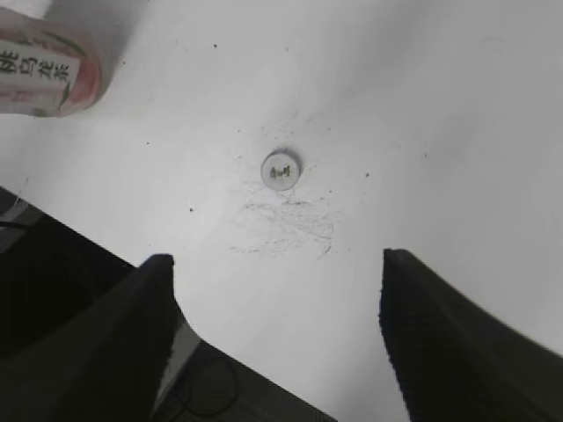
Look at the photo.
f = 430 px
axial distance tip to the bottle	16.5 centimetres
claw alignment to the bottle	12.9 centimetres left, 3.9 centimetres up
